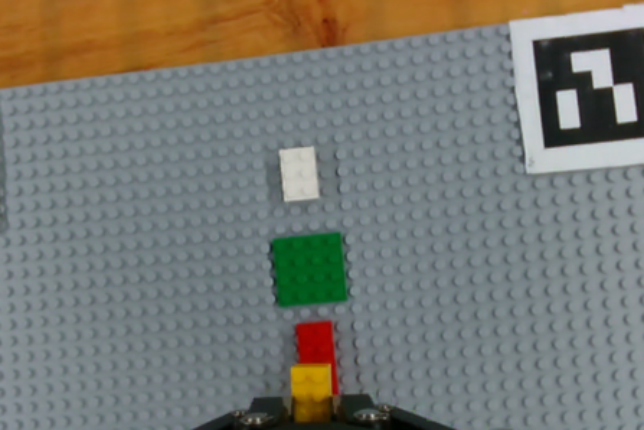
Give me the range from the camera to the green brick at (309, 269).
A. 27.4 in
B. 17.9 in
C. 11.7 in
C.
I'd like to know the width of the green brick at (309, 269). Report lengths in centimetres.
3.1 cm
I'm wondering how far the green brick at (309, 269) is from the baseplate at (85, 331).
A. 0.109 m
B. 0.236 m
A.
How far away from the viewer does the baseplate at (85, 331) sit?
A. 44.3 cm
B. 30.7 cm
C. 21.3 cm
B.
